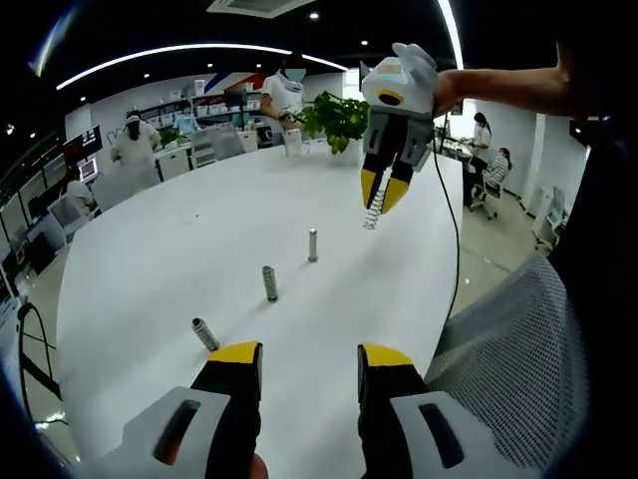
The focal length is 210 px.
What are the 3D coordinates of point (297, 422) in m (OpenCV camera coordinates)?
(-0.016, 0.172, 0.157)

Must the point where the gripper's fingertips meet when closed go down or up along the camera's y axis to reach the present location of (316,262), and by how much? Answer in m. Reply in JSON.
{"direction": "up", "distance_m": 0.035}

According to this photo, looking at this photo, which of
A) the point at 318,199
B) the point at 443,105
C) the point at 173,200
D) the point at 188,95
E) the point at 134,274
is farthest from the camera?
the point at 188,95

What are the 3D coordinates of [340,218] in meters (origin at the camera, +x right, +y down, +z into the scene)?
(0.061, -0.071, 0.480)

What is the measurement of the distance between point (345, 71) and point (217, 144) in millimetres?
4918

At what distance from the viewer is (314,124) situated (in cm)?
79.3

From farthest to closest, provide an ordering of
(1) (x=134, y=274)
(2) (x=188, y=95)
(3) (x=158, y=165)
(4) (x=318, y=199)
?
(2) (x=188, y=95), (3) (x=158, y=165), (4) (x=318, y=199), (1) (x=134, y=274)

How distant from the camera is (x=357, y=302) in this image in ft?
0.935

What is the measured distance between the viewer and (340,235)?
1.389 ft

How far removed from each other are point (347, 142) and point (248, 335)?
0.793 metres

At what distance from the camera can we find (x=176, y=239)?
0.412m

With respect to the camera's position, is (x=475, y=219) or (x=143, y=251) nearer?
(x=143, y=251)

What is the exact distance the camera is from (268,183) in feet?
2.241

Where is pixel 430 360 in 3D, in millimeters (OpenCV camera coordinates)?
(143, 138, 205)

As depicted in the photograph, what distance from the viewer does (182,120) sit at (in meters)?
2.961

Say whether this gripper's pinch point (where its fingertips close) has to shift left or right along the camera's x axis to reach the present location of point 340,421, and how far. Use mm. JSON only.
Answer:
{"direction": "right", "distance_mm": 23}

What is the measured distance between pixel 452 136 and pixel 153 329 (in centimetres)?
347.0

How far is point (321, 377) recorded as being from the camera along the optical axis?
0.653 ft

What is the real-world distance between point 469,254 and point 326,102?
1896mm

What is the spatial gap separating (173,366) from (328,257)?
295 mm

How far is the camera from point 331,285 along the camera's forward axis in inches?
12.29

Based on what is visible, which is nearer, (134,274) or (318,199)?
(134,274)

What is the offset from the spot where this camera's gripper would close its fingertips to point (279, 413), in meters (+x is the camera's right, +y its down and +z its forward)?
(-0.038, 0.108, 0.048)

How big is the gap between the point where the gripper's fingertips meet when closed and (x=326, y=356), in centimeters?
12.4

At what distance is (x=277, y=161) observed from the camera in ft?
3.126

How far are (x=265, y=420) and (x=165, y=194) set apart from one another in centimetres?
85.7

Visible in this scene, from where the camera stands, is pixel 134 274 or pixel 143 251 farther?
pixel 143 251
